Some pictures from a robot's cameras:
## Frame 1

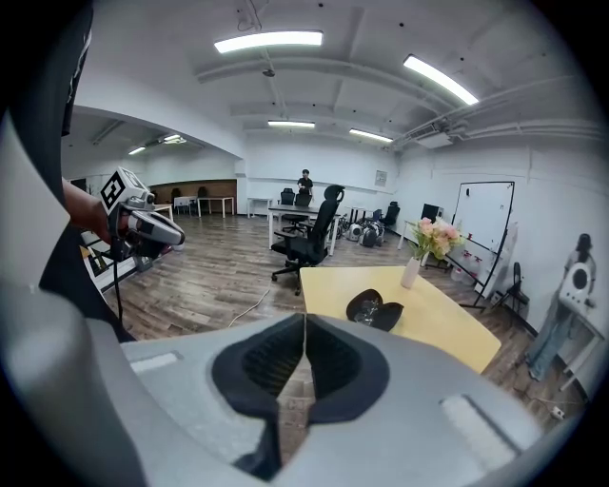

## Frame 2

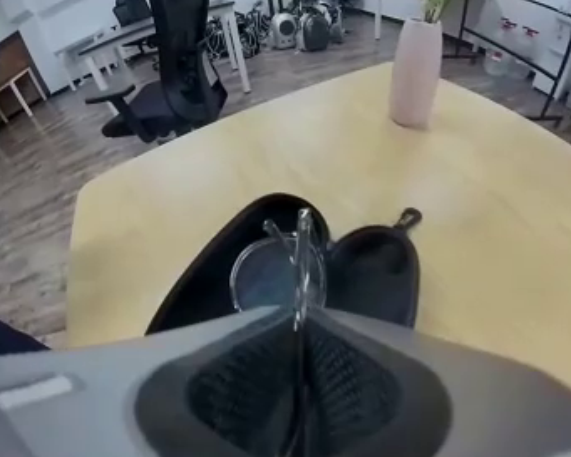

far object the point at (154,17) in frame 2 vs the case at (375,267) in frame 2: the point at (154,17) in frame 2
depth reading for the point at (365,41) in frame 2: 2.64 m
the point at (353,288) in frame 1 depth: 0.52 m
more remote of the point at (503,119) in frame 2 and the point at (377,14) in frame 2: the point at (377,14) in frame 2
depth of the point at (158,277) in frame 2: 0.22 m
